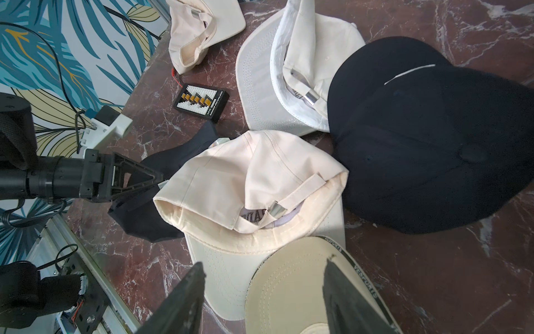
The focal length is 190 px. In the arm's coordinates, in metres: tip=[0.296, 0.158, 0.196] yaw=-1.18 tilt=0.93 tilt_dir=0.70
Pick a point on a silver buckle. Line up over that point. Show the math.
Silver buckle: at (277, 210)
Spot straight below the gripper: (315, 259)
Error right in the image ≈ -0.026 m
Error up in the image ≈ 0.049 m
Image right, in the arm's axes = (cos(yaw), sin(yaw)) = (cos(-1.18), sin(-1.18)) = (0.381, -0.925)
Image up, in the arm's axes = (-sin(yaw), cos(yaw)) = (0.925, 0.381)
Move = error right · image right + error up · image up = -0.026 · (0.381, -0.925) + 0.049 · (0.925, 0.381) = (0.035, 0.043) m
Goal = tip + move = (0.296, 0.158) + (0.035, 0.043) = (0.331, 0.201) m
Length of the move = √(0.035² + 0.043²) = 0.055 m
Lined up already (within 0.02 m)? 0.055 ≥ 0.02, so no
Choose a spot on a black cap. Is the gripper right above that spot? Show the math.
Black cap: at (432, 135)
Spot straight below the gripper: (315, 259)
Error right in the image ≈ 0.115 m
Error up in the image ≈ 0.088 m
Image right, in the arm's axes = (cos(yaw), sin(yaw)) = (cos(-1.18), sin(-1.18)) = (0.381, -0.925)
Image up, in the arm's axes = (-sin(yaw), cos(yaw)) = (0.925, 0.381)
Move = error right · image right + error up · image up = 0.115 · (0.381, -0.925) + 0.088 · (0.925, 0.381) = (0.125, -0.073) m
Goal = tip + move = (0.296, 0.158) + (0.125, -0.073) = (0.421, 0.085) m
Length of the move = √(0.125² + (-0.073)²) = 0.145 m
Lined up (within 0.02 m)? 0.145 ≥ 0.02, so no
